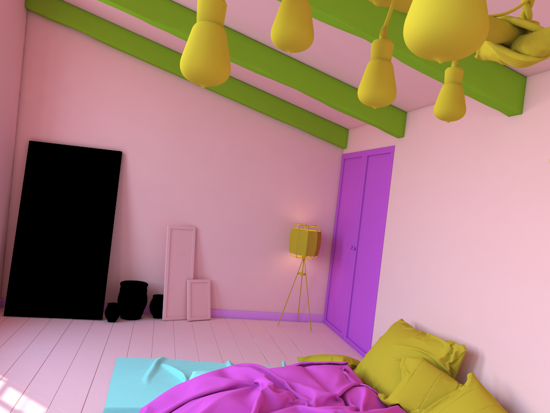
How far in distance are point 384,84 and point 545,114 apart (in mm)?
2733

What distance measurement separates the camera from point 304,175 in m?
7.08

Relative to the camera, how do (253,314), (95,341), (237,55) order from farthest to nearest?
(253,314) → (95,341) → (237,55)

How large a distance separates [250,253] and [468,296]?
3.56m

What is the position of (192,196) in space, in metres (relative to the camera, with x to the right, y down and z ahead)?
(-1.16, -0.23, 6.72)

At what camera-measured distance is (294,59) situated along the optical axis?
5.04 metres

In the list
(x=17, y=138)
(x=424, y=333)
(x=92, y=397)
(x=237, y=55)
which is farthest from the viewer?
(x=17, y=138)

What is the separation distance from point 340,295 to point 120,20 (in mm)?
4672

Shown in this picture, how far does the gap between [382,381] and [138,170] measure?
4.25 metres

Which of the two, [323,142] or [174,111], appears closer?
[174,111]

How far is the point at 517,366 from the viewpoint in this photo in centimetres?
339

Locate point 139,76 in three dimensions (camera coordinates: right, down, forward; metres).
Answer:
(-1.84, -1.84, 6.47)

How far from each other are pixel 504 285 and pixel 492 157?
40.8 inches

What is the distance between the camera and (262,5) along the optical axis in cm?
407

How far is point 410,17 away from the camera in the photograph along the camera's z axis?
0.59 meters

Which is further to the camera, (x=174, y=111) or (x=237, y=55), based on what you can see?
(x=174, y=111)

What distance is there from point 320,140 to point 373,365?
12.5ft

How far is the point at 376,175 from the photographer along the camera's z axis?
19.8ft

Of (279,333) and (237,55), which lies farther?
(279,333)

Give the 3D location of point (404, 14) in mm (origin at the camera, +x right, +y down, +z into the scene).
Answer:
(909, -1384, 3339)

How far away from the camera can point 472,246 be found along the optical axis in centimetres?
401

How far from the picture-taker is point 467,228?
4.10 meters

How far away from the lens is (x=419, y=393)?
3514mm
